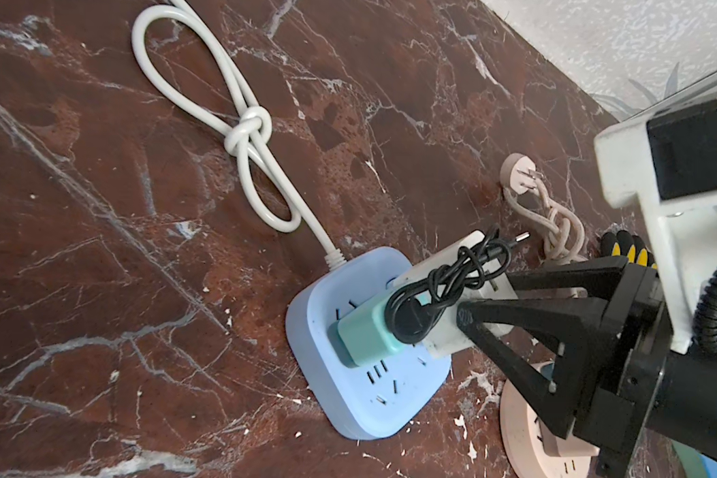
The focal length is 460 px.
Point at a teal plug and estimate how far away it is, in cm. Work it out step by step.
Pixel: (370, 342)
Opposite edges: (361, 303), (383, 358)
Apparent span = sqrt((383 - 361)^2 + (358 - 303)^2) = 59 px
Real span ≈ 2.9 cm
Distance = focal length * real span / apparent span = 460 * 2.9 / 59 = 22.6 cm
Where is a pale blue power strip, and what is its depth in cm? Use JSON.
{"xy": [370, 396], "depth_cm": 26.7}
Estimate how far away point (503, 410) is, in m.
0.386
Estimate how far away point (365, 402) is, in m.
0.263
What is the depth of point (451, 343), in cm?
27.4
